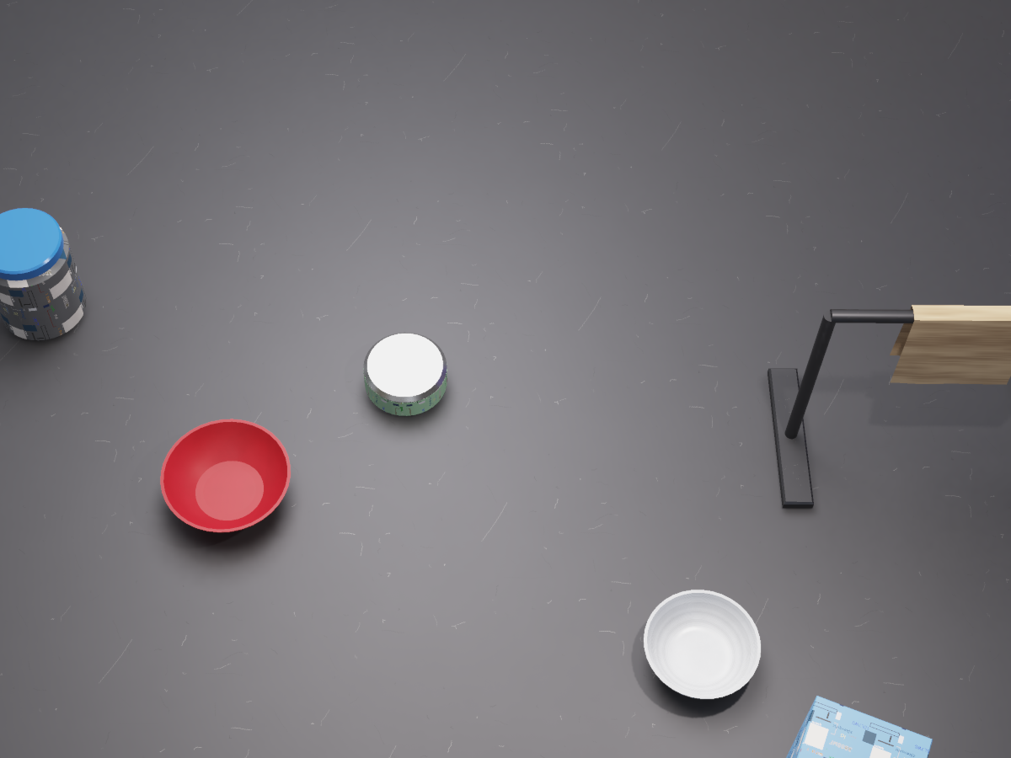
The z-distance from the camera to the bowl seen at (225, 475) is 1.6 m.
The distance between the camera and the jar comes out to 1.6 m.
